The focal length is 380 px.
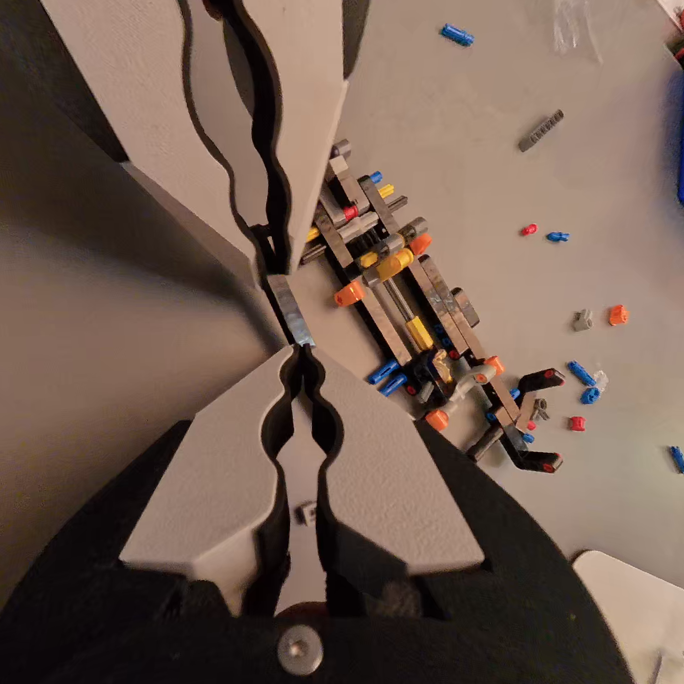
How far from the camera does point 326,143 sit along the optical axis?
121 mm

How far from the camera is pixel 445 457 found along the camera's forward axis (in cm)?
8.5

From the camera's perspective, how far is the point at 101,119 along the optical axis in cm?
8.9

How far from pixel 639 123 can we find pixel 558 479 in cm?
35.1

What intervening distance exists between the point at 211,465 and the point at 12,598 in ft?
0.122

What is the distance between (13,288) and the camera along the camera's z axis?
120 millimetres

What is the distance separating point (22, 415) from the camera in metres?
0.112

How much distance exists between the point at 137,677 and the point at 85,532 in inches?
1.17

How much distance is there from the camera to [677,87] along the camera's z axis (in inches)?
18.64

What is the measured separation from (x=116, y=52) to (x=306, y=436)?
0.133 metres

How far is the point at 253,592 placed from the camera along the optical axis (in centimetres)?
13.5

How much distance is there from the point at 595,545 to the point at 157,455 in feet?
0.928

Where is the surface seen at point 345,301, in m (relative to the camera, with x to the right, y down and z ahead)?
(0.000, -0.017, 0.180)

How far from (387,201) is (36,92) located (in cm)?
15.7

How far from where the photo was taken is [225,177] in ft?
0.362

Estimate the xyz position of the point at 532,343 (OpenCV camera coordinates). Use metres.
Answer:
(0.118, 0.004, 0.258)

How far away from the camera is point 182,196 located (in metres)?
0.108

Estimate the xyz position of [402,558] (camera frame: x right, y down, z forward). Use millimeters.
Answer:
(10, 37, 62)
